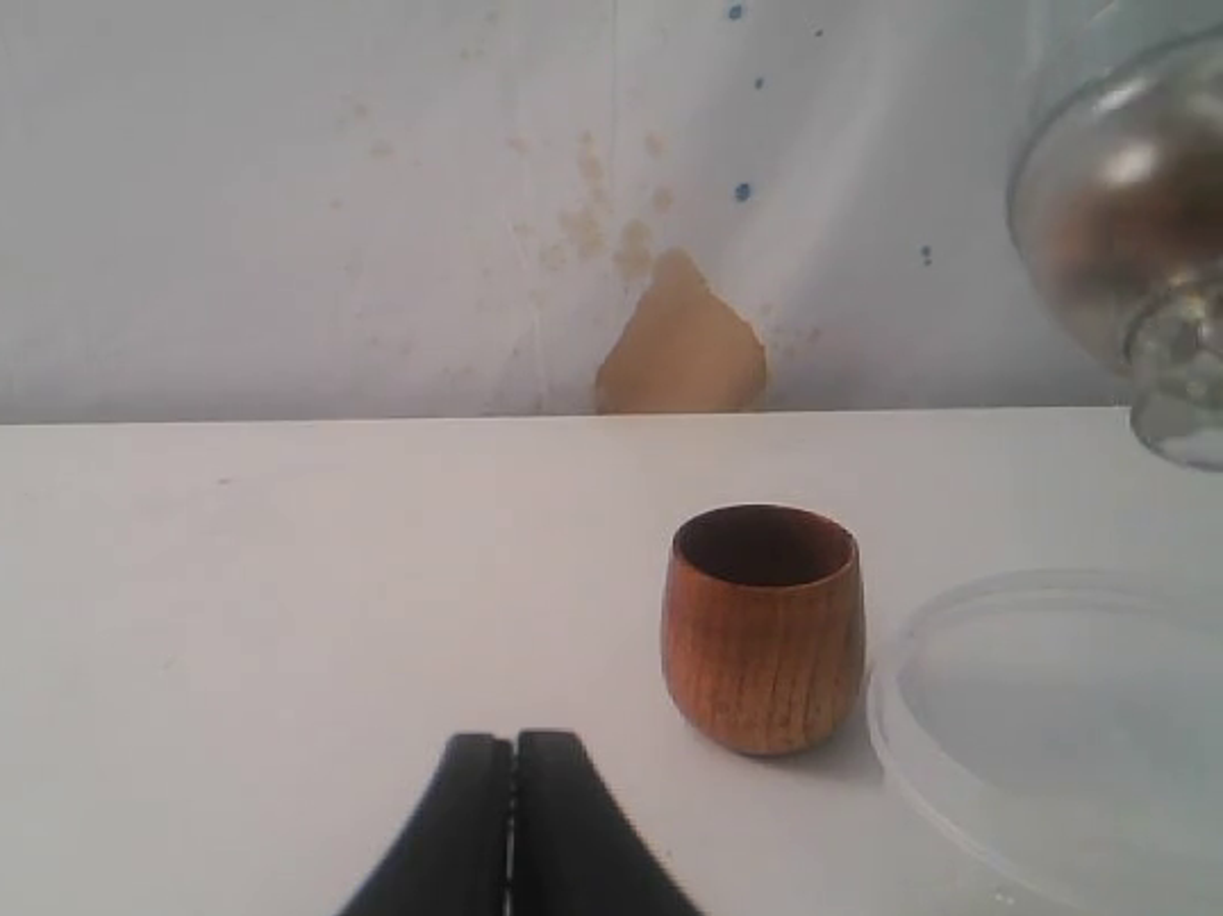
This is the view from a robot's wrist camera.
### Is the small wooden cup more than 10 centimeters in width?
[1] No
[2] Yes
1

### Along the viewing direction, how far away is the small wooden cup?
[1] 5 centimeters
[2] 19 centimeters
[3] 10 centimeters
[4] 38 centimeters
4

